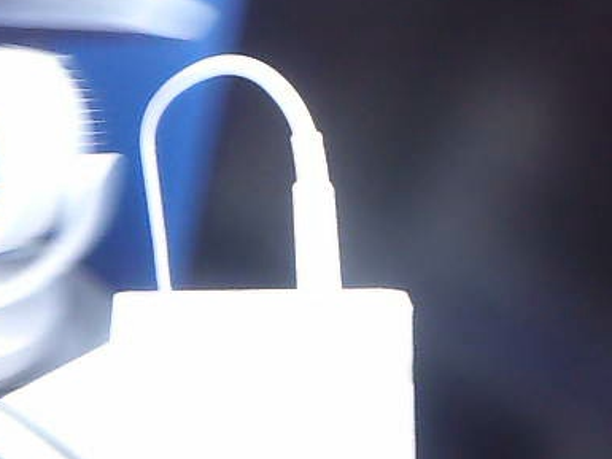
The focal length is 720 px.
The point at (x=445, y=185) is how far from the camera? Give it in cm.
About 40.3 cm.
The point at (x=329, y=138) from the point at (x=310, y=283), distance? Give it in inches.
About 13.3 in.
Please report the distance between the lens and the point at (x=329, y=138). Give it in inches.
About 17.5 in.
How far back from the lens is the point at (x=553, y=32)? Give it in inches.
About 13.4 in.
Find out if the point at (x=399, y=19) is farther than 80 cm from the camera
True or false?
False.
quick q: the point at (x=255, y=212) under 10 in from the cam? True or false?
False.
